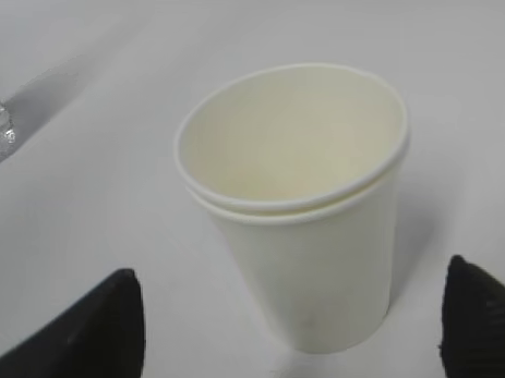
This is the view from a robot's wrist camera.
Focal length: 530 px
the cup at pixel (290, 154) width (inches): 2.5
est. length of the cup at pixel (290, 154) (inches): 3.9
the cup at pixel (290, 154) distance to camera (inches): 7.9
